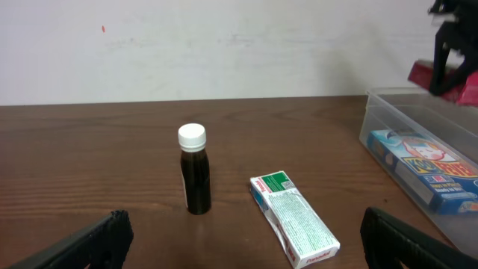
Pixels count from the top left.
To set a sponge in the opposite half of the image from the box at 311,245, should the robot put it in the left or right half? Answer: left
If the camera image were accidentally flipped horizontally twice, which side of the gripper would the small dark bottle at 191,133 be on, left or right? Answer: left
